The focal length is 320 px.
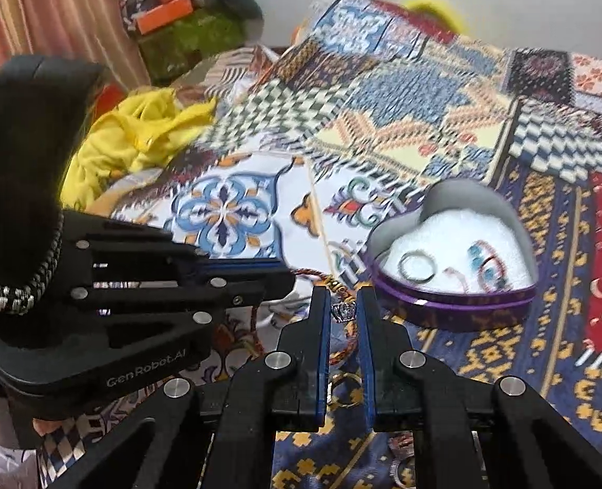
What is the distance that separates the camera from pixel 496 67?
50.4cm

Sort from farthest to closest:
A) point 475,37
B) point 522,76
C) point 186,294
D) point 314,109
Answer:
point 475,37
point 522,76
point 314,109
point 186,294

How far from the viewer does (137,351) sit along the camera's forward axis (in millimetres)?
91

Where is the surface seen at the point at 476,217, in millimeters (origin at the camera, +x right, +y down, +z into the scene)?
(113, -16, 187)

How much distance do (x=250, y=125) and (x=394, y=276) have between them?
31.5 centimetres

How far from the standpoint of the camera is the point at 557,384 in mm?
116

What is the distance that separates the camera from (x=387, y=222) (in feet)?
0.612

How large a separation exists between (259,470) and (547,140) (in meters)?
0.329

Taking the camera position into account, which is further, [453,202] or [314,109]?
[314,109]

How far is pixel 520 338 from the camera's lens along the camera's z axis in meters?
0.143

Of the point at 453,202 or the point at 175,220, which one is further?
the point at 175,220

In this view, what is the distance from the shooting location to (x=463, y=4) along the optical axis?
2.970 ft

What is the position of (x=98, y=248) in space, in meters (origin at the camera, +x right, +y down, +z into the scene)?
(-0.091, 0.004, 0.126)

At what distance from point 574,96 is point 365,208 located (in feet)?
1.717

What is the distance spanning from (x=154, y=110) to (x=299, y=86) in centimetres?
34.7

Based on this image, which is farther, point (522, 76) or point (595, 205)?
point (522, 76)

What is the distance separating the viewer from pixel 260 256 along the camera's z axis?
0.720 ft

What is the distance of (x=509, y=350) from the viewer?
141 millimetres

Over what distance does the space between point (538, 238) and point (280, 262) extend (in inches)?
6.83

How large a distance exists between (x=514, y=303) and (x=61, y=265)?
207 millimetres

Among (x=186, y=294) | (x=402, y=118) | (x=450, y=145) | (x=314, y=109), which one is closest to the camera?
(x=186, y=294)

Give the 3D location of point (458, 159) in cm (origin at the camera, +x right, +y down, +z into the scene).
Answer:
(13.0, -7.0, 23.9)

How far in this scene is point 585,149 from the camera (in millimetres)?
228
